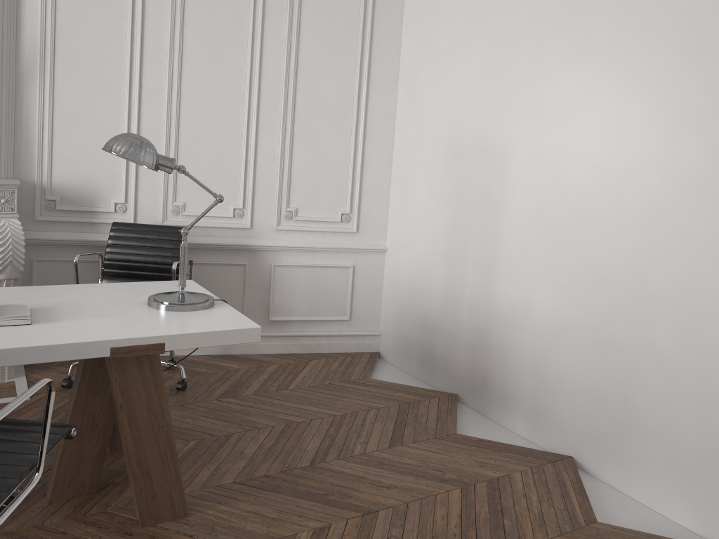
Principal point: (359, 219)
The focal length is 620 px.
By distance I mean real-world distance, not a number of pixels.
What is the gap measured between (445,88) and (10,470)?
3.18 m

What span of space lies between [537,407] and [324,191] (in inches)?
79.4

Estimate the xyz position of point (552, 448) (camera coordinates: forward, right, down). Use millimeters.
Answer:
(3232, 1004, 1193)

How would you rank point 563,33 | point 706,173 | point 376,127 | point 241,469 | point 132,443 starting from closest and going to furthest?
1. point 132,443
2. point 706,173
3. point 241,469
4. point 563,33
5. point 376,127

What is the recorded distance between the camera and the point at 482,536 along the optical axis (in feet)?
7.83

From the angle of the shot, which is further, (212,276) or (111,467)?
(212,276)

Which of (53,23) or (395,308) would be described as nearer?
(53,23)

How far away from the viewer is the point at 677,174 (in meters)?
2.67

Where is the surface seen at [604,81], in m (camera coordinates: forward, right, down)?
(2.99, 1.18, -0.66)

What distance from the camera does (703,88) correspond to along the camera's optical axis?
2578 mm

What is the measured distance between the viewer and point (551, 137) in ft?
10.7

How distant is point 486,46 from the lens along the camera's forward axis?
368 centimetres

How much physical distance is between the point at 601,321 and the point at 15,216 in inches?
126

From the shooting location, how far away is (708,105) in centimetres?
256

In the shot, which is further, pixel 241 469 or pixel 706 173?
pixel 241 469

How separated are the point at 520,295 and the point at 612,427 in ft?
2.66

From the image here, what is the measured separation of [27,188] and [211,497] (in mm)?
2404

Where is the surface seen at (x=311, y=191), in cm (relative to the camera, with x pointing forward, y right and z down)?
(437, -34, -20)

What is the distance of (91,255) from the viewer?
4.03 m

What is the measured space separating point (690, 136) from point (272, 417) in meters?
2.45

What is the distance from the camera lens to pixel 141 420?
7.34 feet

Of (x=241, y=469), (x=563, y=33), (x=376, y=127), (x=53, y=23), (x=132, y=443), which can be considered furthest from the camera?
(x=376, y=127)

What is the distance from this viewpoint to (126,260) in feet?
12.4
